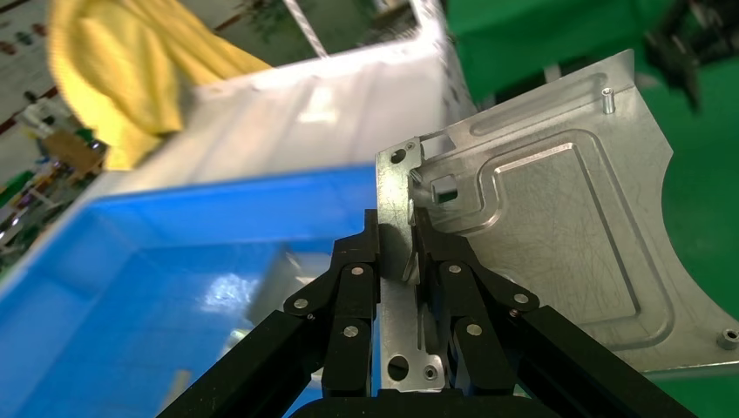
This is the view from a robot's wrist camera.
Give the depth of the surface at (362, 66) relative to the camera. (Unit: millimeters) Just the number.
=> 541
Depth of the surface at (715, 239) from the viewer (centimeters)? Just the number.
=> 44.4
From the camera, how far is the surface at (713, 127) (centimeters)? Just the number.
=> 53.9
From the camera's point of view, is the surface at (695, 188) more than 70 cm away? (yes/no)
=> no
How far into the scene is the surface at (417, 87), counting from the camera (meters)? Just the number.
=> 0.466
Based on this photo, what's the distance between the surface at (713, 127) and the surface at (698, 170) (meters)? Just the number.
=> 0.087
